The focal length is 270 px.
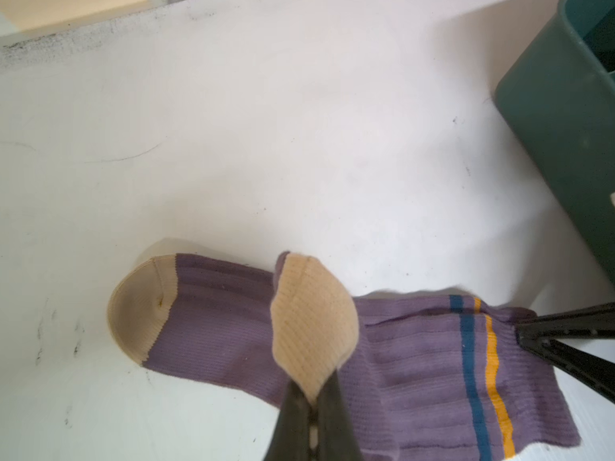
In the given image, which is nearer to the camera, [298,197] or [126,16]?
[298,197]

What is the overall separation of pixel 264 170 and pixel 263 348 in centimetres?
13.7

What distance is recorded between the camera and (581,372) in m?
0.18

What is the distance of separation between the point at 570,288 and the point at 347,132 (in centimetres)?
23.5

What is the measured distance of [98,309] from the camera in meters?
0.20

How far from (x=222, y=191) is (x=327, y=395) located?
18.9 centimetres

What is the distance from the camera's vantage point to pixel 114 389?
0.630 feet

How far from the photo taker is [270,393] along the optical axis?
7.44 inches

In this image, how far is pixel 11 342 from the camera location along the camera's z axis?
7.72 inches

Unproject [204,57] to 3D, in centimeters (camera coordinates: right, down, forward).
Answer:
(-10.1, -15.8, 26.3)

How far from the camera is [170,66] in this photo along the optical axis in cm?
25.8

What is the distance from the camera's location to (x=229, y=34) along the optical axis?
10.69 inches

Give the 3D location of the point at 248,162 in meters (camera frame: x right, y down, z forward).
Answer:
(-0.052, -0.056, 0.238)

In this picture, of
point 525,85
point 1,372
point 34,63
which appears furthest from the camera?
point 34,63

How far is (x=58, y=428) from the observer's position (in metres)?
0.18

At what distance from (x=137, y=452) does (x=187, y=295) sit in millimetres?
99

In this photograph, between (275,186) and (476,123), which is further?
(476,123)
